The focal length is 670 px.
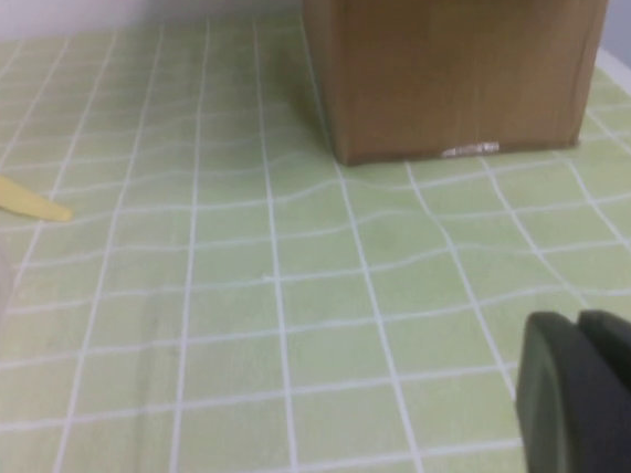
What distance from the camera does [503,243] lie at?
36.7 centimetres

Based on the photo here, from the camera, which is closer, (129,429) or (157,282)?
(129,429)

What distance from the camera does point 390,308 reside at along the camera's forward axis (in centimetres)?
33.1

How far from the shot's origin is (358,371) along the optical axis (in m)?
0.301

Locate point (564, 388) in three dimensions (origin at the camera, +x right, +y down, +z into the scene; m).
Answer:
(0.031, 0.019, 0.085)

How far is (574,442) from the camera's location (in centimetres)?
7.6

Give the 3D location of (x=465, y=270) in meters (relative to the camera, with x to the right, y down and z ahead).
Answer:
(0.079, 0.018, 0.350)

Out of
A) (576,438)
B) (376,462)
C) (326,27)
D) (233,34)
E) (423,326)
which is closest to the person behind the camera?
(576,438)

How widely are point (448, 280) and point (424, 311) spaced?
0.027 meters

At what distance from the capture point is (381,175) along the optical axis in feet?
1.416

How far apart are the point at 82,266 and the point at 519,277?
0.238 metres

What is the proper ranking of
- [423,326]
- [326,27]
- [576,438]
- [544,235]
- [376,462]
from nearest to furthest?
1. [576,438]
2. [376,462]
3. [423,326]
4. [544,235]
5. [326,27]

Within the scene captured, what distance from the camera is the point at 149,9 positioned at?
27.43 inches

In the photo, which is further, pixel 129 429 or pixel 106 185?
pixel 106 185

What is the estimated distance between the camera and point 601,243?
36.0 centimetres

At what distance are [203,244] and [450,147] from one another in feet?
0.581

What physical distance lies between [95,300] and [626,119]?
372 millimetres

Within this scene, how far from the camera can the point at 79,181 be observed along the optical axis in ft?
1.487

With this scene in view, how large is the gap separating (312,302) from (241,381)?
59mm

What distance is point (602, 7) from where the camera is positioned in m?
0.407

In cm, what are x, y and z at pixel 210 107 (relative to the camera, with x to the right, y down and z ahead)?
(-8.3, -10.2, 52.9)

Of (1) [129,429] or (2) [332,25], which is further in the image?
(2) [332,25]

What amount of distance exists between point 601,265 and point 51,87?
471 mm
